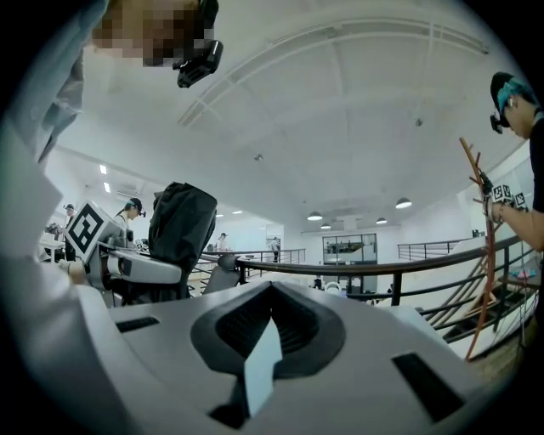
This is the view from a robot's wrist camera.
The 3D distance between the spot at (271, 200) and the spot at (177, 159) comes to 10.3 feet.
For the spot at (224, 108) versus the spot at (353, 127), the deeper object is the spot at (353, 127).
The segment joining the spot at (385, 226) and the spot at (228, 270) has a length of 23.1 feet.
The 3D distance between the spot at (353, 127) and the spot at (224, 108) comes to 8.7 feet.
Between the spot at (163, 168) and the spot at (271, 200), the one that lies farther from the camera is the spot at (271, 200).
